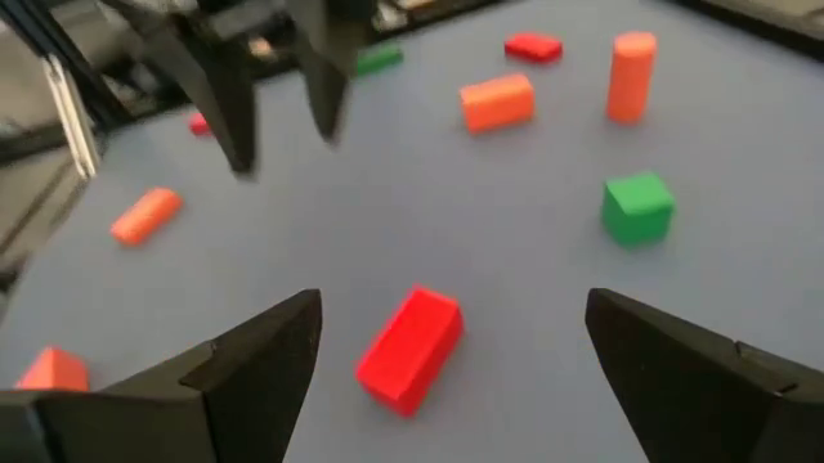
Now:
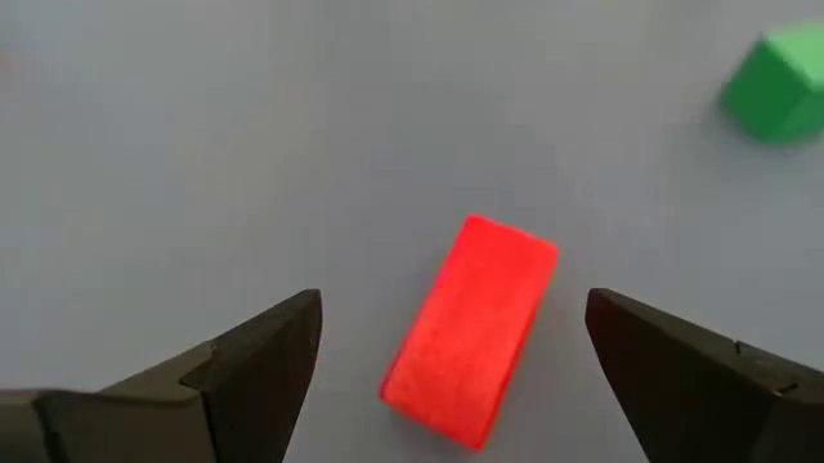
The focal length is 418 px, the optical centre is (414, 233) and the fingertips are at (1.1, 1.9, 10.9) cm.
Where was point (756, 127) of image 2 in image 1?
[617, 235]
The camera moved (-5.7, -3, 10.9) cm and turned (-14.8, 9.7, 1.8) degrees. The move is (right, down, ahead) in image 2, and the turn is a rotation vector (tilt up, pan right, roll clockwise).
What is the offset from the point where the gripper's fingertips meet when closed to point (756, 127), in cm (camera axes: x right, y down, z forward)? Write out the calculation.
Match in image 1: (617, 235)
Lens distortion: small
Without the rotation = (617, 235) rotated by (14.8, -9.7, -1.8) degrees = (539, 123)
Parallax in x = 539 - 756 = -217 px
Pixels from centre = 539 - 414 = 125 px
Depth = (focal length * move right - pixels from centre * move ahead) / parallax = (418 * (-5.7) - 125 * 10.9) / (-217) = (-2382.6 - 1362.5) / (-217) = -3745.1 / (-217) = 17.3 cm
Right of the camera ~ 14.4 cm
Down from the camera ~ -4.4 cm
From the fingertips = (right, down, depth) - fingertips = (14.4, -4.4, 17.3) - (1.1, 1.9, 10.9) = (13.3, -6.3, 6.4) cm
Between the fingers? no
